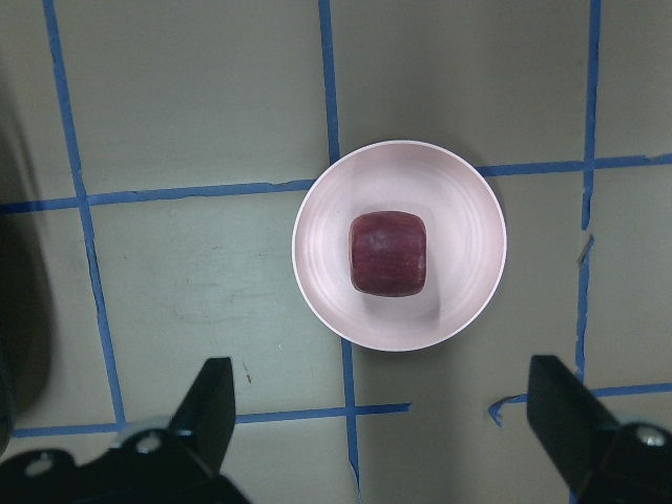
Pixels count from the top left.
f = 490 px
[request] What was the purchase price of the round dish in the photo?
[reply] The price of the dish cannot be determined from the photo.
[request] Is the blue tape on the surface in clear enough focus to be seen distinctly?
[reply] Yes, the lines of blue tape are clearly visible and reasonably sharp.
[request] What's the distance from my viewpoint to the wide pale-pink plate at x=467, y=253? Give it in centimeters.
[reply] 46.9 cm
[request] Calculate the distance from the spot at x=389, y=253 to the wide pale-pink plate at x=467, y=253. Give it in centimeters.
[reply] 11.1 cm
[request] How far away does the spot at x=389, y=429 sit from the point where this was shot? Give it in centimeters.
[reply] 51.3 cm
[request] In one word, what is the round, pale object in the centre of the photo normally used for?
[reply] Serving
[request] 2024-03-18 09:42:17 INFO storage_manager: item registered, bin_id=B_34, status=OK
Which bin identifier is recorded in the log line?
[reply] The bin identifier recorded in the log line is B_34.
